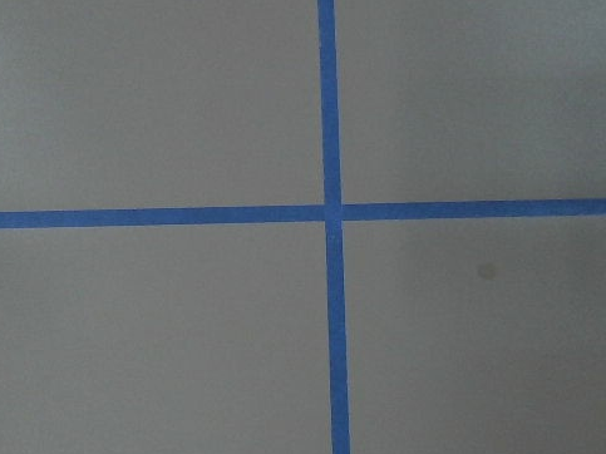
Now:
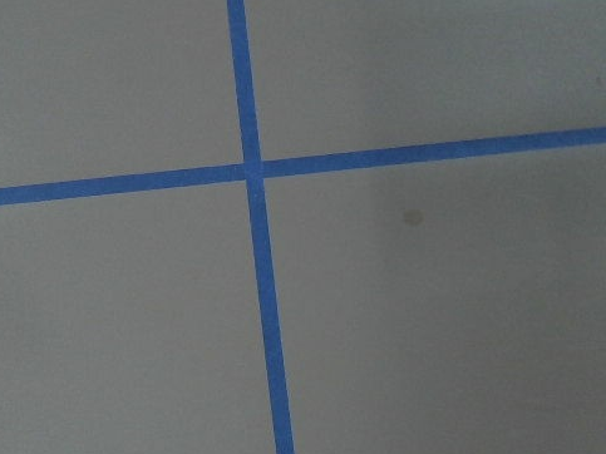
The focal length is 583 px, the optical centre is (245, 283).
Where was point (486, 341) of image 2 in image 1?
[552, 401]
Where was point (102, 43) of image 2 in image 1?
[197, 79]
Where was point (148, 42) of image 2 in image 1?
[241, 81]
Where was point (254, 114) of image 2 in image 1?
[337, 158]
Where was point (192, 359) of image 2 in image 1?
[258, 392]
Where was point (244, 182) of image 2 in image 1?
[322, 223]
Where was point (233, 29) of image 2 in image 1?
[324, 75]
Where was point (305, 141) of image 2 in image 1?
[386, 188]
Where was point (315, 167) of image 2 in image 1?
[394, 214]
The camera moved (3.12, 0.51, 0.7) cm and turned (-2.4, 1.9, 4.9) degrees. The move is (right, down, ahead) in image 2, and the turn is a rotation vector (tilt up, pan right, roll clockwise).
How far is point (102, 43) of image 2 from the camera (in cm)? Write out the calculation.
In image 1: (197, 79)
Lens distortion: small
Corrected for the turn = (197, 79) rotated by (2.4, -1.9, -4.9) degrees = (158, 56)
Shift in x = 158 - 102 = 56 px
Pixels from centre = 158 - 245 = -87 px
Depth = (focal length · move right - pixels from centre · move ahead) / shift = (583 · 3.12 - (-87) · 0.7) / 56 = (1818.96 - (-60.9)) / 56 = 1879.86 / 56 = 33.6 cm
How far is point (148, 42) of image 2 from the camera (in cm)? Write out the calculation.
In image 1: (241, 81)
Lens distortion: small
Corrected for the turn = (241, 81) rotated by (2.4, -1.9, -4.9) degrees = (203, 55)
Shift in x = 203 - 148 = 55 px
Pixels from centre = 203 - 245 = -42 px
Depth = (focal length · move right - pixels from centre · move ahead) / shift = (583 · 3.12 - (-42) · 0.7) / 55 = (1818.96 - (-29.4)) / 55 = 1848.36 / 55 = 33.6 cm
